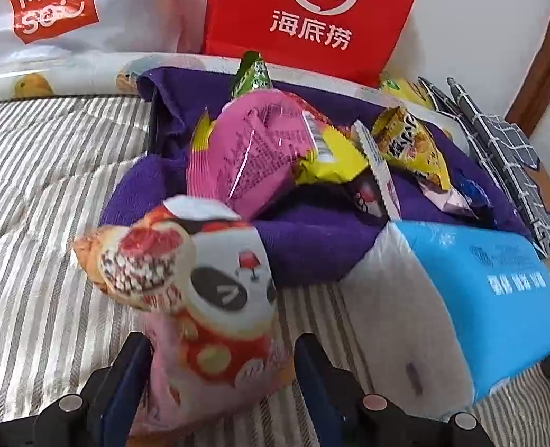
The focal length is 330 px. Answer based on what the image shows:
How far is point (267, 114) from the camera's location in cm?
16.7

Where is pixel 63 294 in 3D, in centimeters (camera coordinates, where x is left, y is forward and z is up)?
(9.7, 12.4, -3.2)

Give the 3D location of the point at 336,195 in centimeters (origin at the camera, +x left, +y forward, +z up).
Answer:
(-4.2, 22.0, 1.9)

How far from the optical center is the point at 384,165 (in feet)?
0.576

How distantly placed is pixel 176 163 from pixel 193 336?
4.29 inches

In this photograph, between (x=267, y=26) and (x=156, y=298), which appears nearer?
(x=156, y=298)

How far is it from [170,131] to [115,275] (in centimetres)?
14.9

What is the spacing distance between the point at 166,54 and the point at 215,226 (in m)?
0.244

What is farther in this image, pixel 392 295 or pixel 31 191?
pixel 31 191

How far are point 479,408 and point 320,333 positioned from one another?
0.375ft

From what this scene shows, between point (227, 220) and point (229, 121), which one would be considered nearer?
point (227, 220)

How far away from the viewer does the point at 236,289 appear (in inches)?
3.94

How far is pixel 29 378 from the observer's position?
0.092 m

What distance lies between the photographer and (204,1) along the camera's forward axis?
1.183 ft

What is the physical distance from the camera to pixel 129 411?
0.074 m

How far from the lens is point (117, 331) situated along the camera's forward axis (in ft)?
0.398

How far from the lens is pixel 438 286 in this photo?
0.378ft

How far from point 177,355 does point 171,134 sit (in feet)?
0.539

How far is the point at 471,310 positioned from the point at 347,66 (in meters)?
0.340

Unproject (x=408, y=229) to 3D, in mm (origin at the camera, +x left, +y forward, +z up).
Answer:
(-60, 137, -2)

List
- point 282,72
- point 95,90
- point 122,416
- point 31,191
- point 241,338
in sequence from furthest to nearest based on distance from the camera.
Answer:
point 282,72 > point 95,90 > point 31,191 > point 241,338 > point 122,416

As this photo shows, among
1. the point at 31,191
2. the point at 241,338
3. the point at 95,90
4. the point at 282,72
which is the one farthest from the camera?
the point at 282,72

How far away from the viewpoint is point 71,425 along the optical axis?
0.177 ft
